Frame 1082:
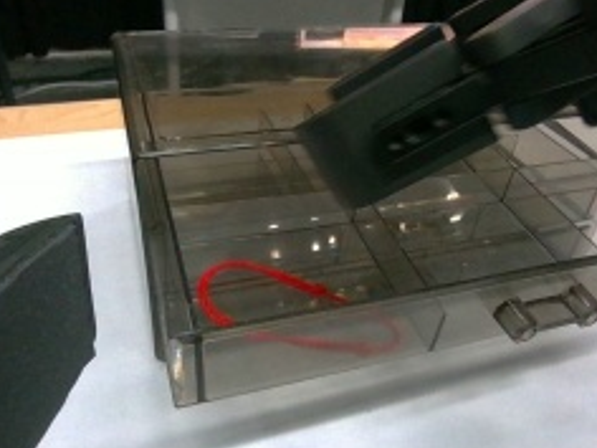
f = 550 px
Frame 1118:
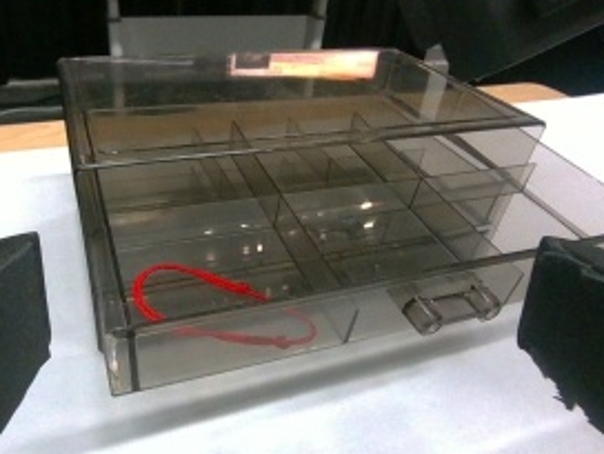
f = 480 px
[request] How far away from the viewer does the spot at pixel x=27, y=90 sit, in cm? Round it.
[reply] About 191 centimetres.
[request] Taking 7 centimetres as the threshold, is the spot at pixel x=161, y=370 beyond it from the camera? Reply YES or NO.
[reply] YES.
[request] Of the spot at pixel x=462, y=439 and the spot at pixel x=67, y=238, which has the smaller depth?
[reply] The spot at pixel x=462, y=439.
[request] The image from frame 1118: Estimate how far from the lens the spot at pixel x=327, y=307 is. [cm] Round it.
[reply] About 15 centimetres.
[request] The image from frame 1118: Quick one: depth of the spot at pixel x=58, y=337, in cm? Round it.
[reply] About 23 centimetres.
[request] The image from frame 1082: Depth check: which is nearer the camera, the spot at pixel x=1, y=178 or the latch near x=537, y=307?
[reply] The latch near x=537, y=307.
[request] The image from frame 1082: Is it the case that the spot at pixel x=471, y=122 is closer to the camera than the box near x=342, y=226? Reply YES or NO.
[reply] YES.
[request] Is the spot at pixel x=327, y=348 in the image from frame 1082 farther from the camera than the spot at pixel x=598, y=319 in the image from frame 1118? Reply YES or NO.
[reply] YES.
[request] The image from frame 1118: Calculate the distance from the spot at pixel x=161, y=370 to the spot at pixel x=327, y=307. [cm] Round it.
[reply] About 5 centimetres.
